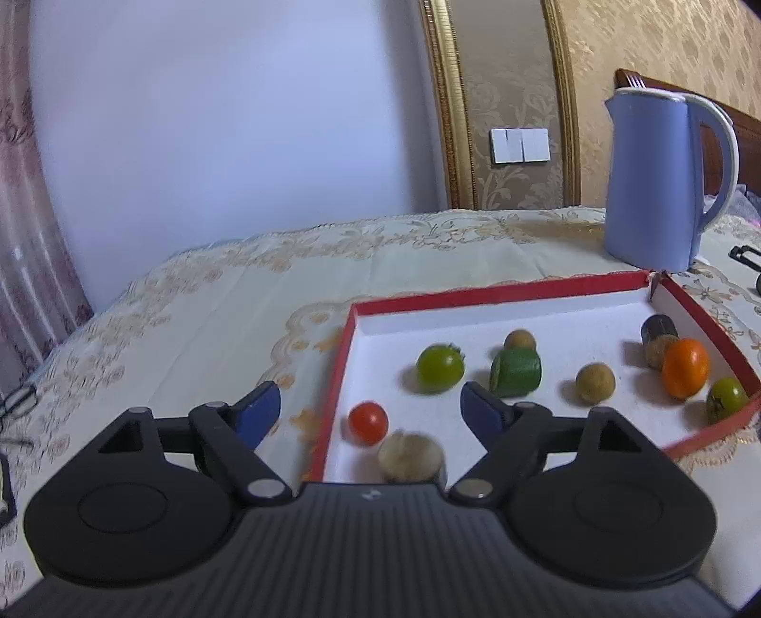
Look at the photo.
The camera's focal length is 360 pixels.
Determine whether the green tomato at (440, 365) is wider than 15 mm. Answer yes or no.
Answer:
Yes.
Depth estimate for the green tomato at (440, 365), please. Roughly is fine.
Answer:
Depth: 237 mm.
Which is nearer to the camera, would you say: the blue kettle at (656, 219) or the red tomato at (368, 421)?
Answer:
It looks like the red tomato is nearer.
